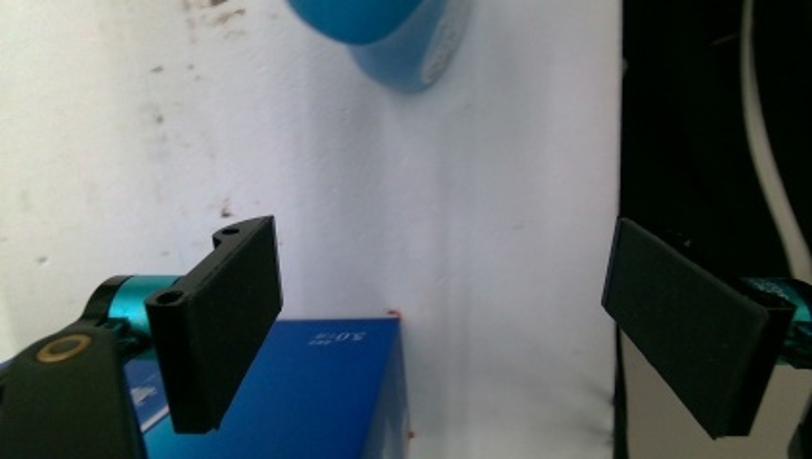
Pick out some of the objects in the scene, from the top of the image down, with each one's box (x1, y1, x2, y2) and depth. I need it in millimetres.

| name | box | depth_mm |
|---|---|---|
| white cable | [741, 0, 812, 283] | 327 |
| blue box | [126, 317, 410, 459] | 208 |

